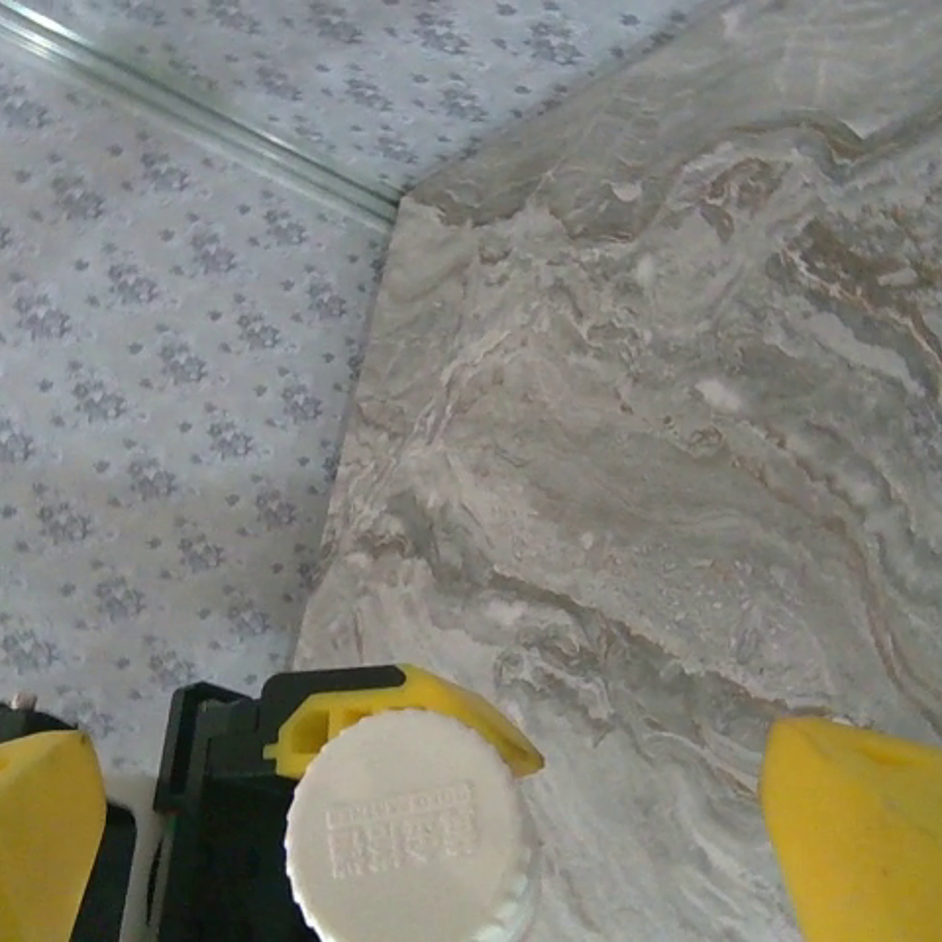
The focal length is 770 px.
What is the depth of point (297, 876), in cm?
12.5
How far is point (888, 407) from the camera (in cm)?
33.0
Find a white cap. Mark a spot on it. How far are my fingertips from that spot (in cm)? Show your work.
Where the fingertips would meet: pixel (431, 762), depth ≈ 9.3 cm
White cap: pixel (409, 848), depth ≈ 12.5 cm
Forward = object depth - fingertip depth = 12.5 - 9.3 = 3.2 cm
Right of the fingertips ≈ -0.3 cm
Down from the fingertips ≈ 2.7 cm
Total distance = √(forward² + right² + down²) = √(3.2² + (-0.3)² + 2.7²) = 4.2 cm
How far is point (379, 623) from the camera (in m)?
0.629
